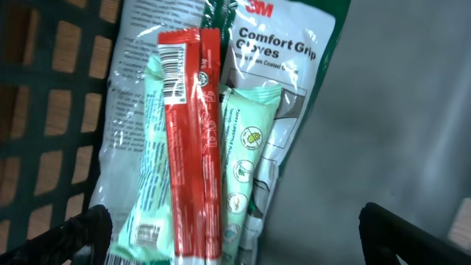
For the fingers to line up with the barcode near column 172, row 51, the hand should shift 0.032m to the left.
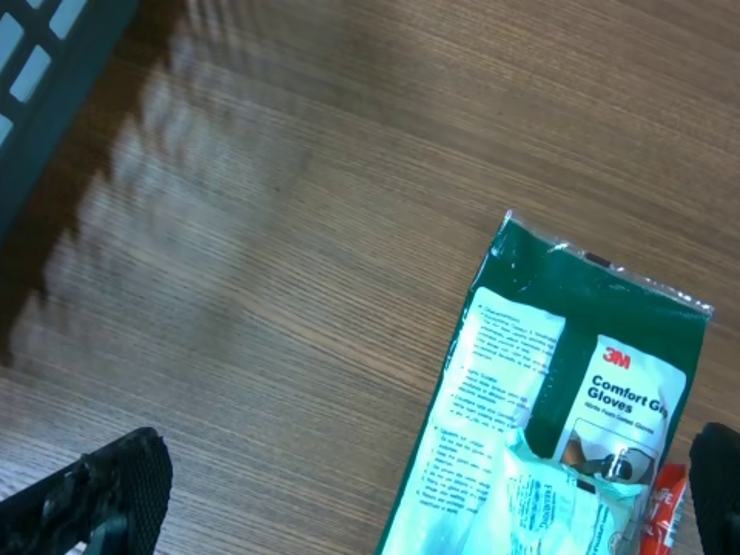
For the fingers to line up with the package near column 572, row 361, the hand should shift 0.076m to the right.
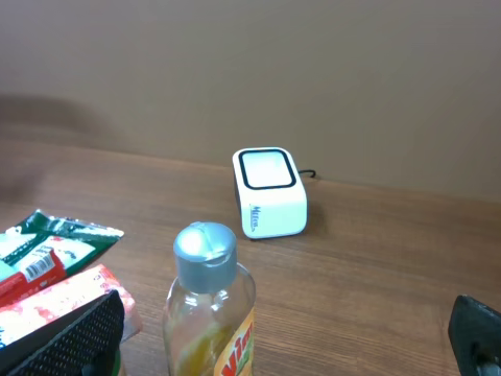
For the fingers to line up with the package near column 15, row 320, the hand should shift 0.149m to the left.
